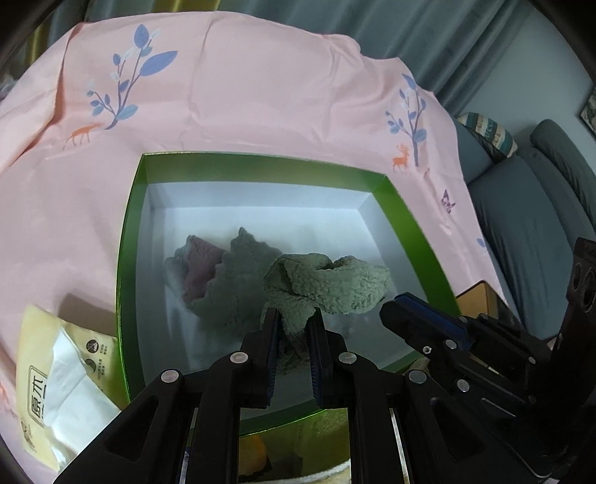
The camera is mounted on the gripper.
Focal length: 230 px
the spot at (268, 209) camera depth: 25.2 cm
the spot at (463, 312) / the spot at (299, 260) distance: 23.3 cm
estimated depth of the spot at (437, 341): 9.8 cm
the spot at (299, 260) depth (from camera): 10.8 cm
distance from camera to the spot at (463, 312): 21.3 cm
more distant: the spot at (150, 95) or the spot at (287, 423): the spot at (150, 95)
